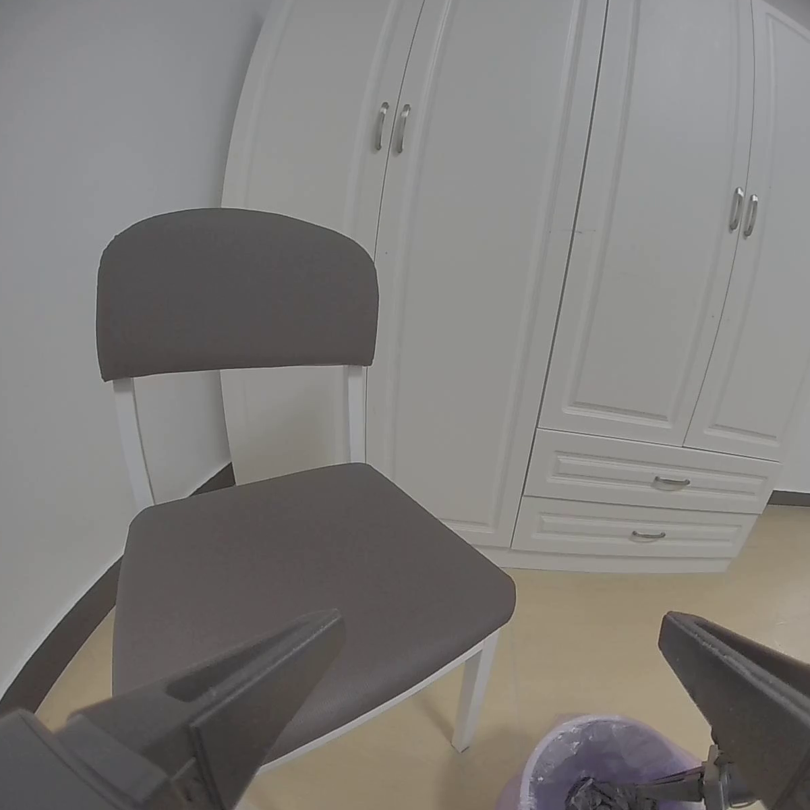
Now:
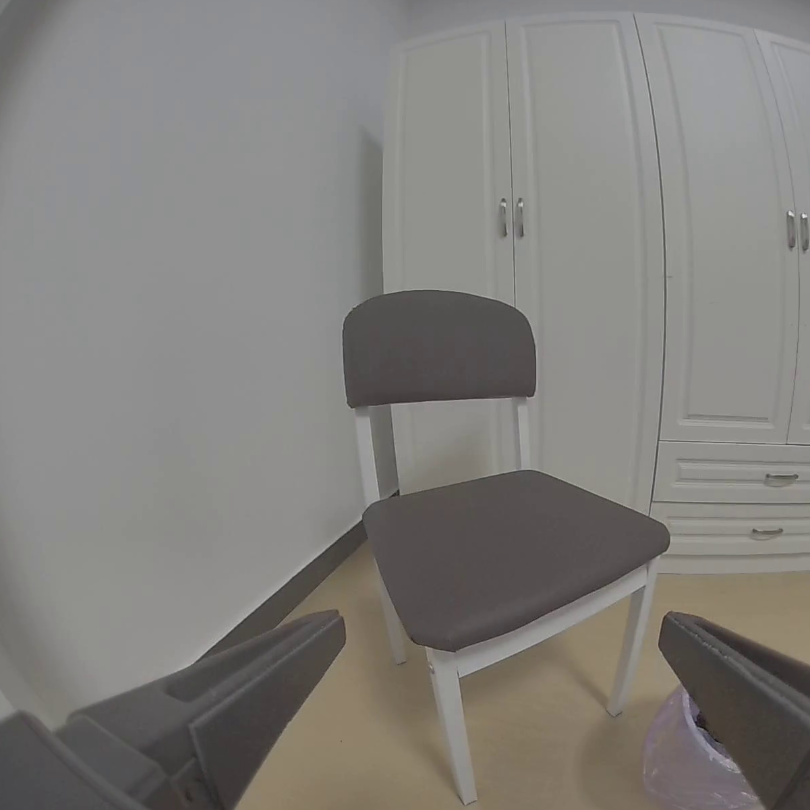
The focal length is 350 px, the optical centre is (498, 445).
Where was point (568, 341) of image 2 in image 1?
[438, 294]
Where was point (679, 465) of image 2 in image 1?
[558, 457]
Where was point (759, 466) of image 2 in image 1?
[649, 467]
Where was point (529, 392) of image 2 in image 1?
[365, 360]
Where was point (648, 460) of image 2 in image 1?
[522, 448]
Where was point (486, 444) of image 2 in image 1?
[329, 413]
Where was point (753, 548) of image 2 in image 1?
[631, 550]
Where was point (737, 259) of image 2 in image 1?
[666, 229]
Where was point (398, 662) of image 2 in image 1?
hidden
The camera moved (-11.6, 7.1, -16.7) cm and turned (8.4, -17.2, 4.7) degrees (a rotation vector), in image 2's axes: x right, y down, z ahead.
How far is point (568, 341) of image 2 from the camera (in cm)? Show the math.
In image 1: (438, 294)
Lens distortion: too large to triangulate
Depth ≈ 90.7 cm
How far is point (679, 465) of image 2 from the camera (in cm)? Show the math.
In image 1: (558, 457)
Lens distortion: too large to triangulate
Depth ≈ 92.4 cm
